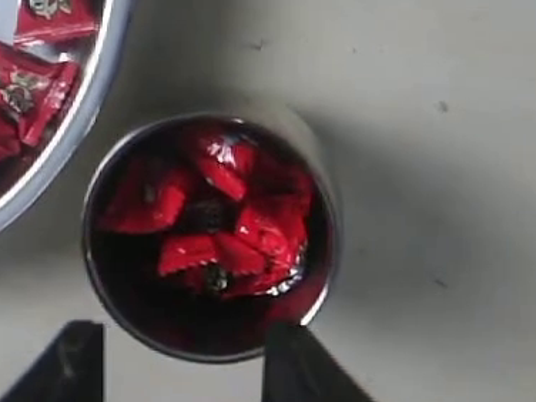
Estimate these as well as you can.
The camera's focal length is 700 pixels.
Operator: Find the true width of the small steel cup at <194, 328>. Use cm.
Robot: It's about 6.6cm across.
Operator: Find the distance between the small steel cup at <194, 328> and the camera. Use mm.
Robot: Depth: 191mm.
